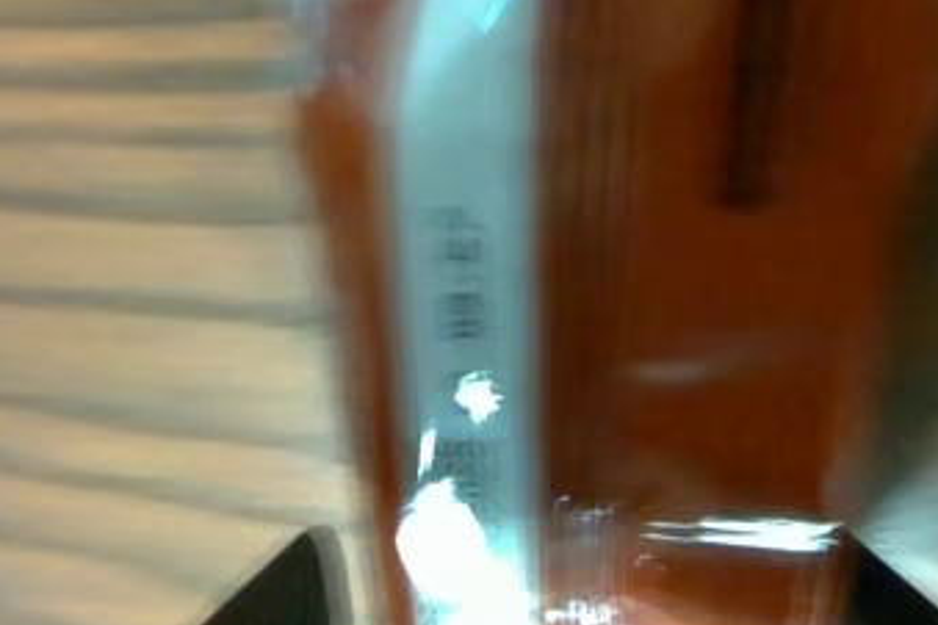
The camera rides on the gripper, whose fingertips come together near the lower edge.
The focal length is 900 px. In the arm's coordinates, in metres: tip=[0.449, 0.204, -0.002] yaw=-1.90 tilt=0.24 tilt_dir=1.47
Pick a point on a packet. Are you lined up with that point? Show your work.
Packet: at (690, 189)
Spot straight below the gripper: (540, 596)
Offset right in the image ≈ 0.013 m
Offset up in the image ≈ 0.050 m
Image right, in the arm's axes = (cos(yaw), sin(yaw)) = (cos(-1.90), sin(-1.90)) = (-0.323, -0.946)
Image up, in the arm's axes = (-sin(yaw), cos(yaw)) = (0.946, -0.323)
Move = offset right × image right + offset up × image up = 0.013 × (-0.323, -0.946) + 0.050 × (0.946, -0.323) = (0.043, -0.028) m
Target = tip + move = (0.449, 0.204) + (0.043, -0.028) = (0.492, 0.176) m
Distance to move = √(0.043² + (-0.028)²) = 0.051 m
Lined up (within 0.02 m)? 0.051 ≥ 0.02, so no
